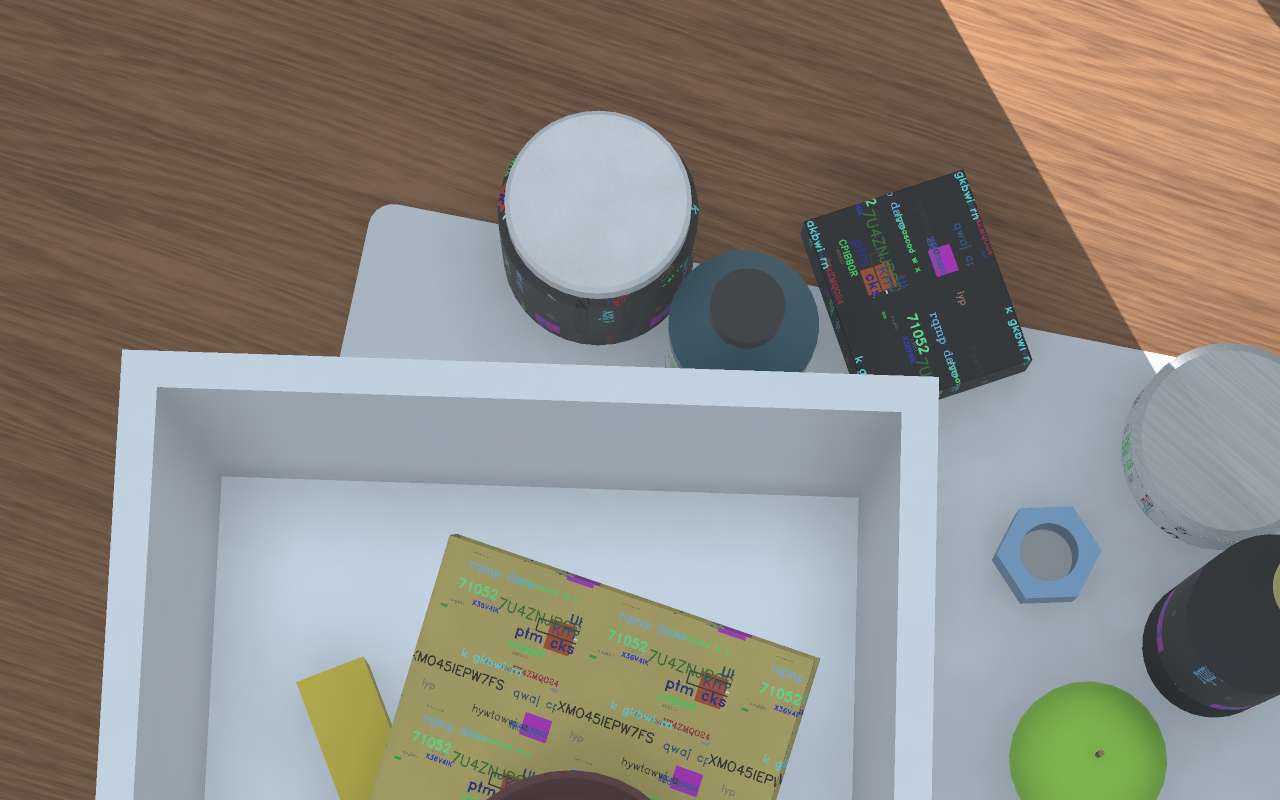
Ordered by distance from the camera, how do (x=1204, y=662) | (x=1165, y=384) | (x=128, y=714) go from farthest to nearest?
(x=1165, y=384)
(x=1204, y=662)
(x=128, y=714)

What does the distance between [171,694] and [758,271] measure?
0.284 m

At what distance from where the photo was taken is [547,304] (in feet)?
4.681

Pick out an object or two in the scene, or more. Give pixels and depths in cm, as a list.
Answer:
- nut [1067, 530]: 146.0 cm
- bottle [742, 316]: 136.5 cm

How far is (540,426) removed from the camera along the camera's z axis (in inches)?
52.04

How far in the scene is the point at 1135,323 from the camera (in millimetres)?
1497

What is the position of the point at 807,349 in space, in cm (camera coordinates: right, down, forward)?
(6.8, -2.0, 139.8)

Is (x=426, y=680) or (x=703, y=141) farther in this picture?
(x=703, y=141)

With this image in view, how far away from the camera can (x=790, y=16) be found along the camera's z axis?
1.519 metres

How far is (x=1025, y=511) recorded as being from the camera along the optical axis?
1.460 m

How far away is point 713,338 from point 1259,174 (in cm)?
28.3

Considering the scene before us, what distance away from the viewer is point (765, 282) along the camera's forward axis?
1.367 m

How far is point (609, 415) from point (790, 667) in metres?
0.137

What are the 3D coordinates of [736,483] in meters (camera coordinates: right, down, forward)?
(0.041, 0.035, 1.449)

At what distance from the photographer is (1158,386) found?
145.5 cm

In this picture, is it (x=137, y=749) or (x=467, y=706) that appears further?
(x=467, y=706)

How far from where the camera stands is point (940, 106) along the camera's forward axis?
1.513 metres

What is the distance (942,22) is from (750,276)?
8.33 inches
